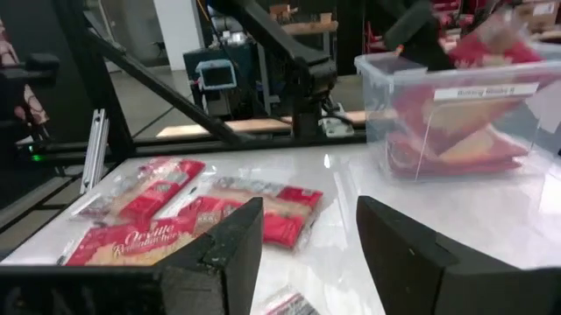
Tell me the end-effector-frame translation to the red popcorn bag located at column 137, row 244. Use a full sentence.
=> The arm brings its fingertips to the red popcorn bag located at column 137, row 244 by translating the gripper 16.1 cm left, 13.1 cm down and 14.6 cm forward.
